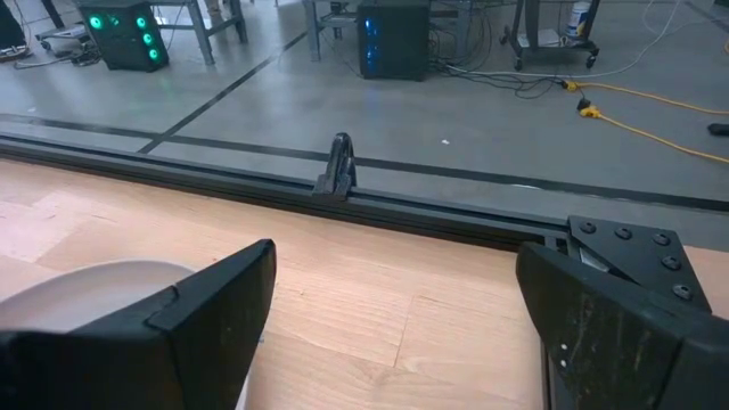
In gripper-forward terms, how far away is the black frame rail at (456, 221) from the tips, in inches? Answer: 5.7 inches
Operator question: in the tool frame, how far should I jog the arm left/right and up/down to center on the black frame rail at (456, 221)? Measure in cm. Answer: right by 5.5 centimetres / down by 4.7 centimetres
